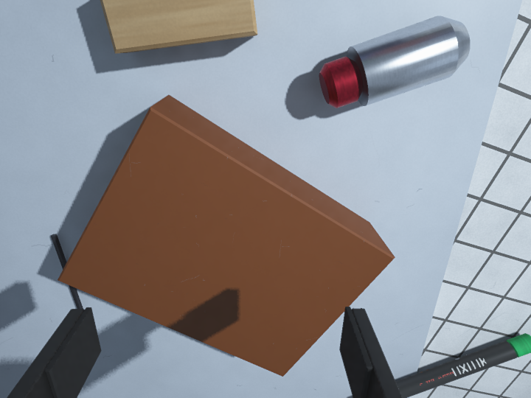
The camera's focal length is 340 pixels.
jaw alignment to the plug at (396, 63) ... 6.3 cm to the right, 7.3 cm up.
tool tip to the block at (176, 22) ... 10.5 cm.
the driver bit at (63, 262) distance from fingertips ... 11.7 cm.
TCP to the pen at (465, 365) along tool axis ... 7.7 cm.
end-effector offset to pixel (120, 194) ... 4.0 cm to the left, 2.7 cm up, 4.1 cm forward.
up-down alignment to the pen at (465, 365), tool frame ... 10.8 cm down.
